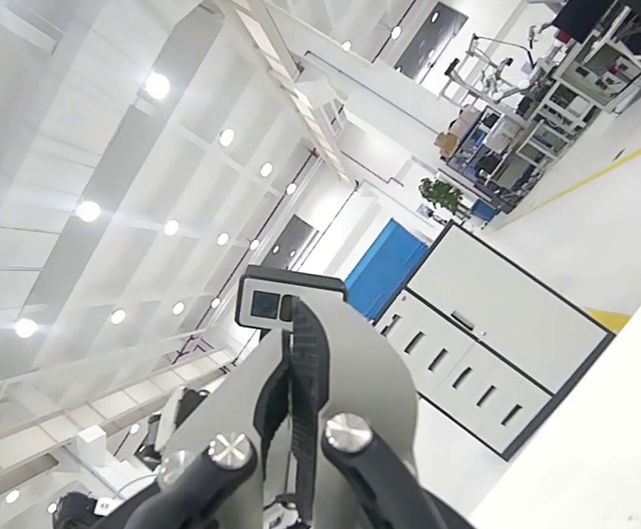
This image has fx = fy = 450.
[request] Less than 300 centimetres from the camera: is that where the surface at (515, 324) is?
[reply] yes
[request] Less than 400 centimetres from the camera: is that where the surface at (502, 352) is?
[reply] yes
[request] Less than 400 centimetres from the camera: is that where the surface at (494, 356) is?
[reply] yes
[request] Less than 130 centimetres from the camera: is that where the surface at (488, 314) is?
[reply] no
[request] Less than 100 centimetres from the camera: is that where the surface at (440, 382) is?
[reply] no
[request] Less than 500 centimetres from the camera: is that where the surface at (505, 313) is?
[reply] yes
